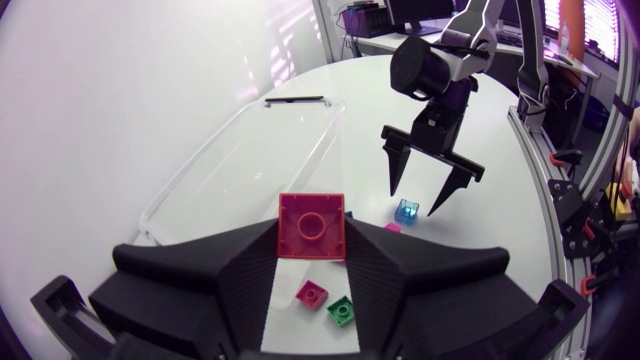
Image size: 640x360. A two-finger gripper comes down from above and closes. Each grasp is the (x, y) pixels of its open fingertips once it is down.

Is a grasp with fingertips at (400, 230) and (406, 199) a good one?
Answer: Yes

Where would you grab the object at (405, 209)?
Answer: [[390, 207], [425, 215]]

